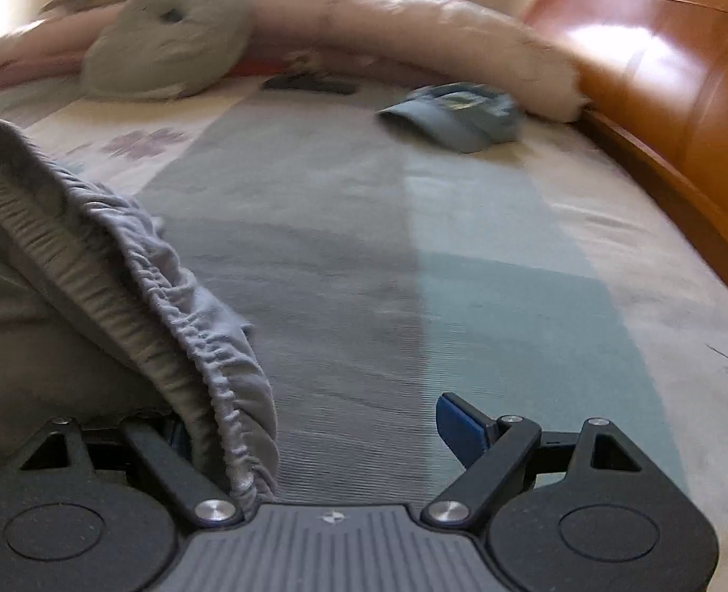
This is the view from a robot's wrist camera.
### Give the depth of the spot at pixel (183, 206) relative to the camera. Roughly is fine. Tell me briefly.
From where the picture was taken, the spot at pixel (183, 206) is about 29 centimeters away.

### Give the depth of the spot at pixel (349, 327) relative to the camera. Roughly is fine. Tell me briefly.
From where the picture was taken, the spot at pixel (349, 327) is about 22 centimeters away.

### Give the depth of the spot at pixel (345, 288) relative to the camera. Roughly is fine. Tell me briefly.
From where the picture was taken, the spot at pixel (345, 288) is about 25 centimeters away.

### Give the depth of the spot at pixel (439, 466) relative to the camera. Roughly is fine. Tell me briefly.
From where the picture was taken, the spot at pixel (439, 466) is about 17 centimeters away.

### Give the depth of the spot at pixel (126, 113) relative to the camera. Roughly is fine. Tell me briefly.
From where the picture was taken, the spot at pixel (126, 113) is about 46 centimeters away.

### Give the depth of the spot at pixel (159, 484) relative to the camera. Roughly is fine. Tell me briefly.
From where the picture was taken, the spot at pixel (159, 484) is about 6 centimeters away.

